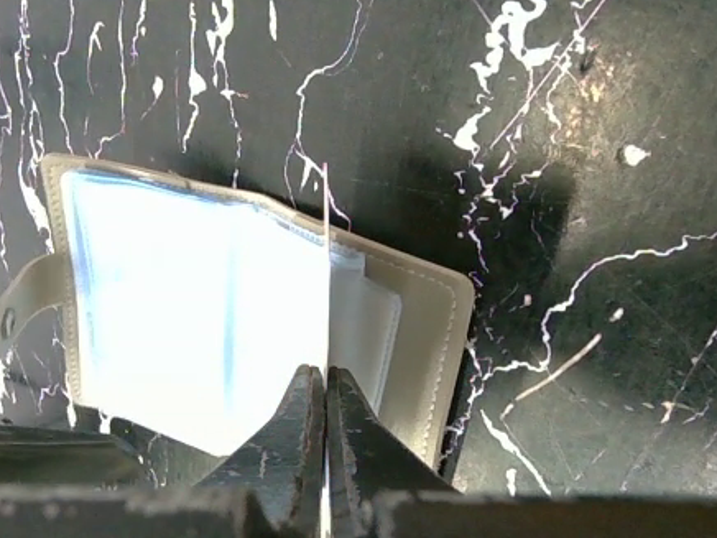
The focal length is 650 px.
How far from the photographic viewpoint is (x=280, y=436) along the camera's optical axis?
9.9cm

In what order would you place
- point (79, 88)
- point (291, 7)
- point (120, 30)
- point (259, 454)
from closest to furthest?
point (259, 454) < point (291, 7) < point (120, 30) < point (79, 88)

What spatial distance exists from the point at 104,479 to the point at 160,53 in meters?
0.137

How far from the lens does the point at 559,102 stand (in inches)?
5.34

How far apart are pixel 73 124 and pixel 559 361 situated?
0.211 metres

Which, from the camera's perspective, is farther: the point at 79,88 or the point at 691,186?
the point at 79,88

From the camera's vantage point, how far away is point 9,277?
34.2cm

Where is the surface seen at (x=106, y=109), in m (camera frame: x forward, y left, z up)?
(0.240, 0.095, 0.060)

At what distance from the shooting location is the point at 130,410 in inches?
10.51

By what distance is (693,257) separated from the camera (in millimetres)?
127

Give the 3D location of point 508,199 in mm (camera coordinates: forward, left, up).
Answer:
(148, -34, 15)

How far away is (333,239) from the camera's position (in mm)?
183

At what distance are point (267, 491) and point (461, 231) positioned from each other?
0.095 metres

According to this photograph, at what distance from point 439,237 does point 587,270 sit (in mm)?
37

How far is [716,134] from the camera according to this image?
4.71 inches

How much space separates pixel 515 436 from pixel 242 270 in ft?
0.315

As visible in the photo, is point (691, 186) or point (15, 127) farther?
point (15, 127)

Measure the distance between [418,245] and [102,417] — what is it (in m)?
0.219

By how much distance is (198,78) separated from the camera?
0.668ft

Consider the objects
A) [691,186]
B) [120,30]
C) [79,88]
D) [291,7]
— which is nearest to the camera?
[691,186]

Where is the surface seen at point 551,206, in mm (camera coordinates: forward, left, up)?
(142, -42, 13)

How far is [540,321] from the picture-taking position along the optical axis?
0.495 feet

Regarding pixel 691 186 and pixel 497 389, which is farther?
pixel 497 389
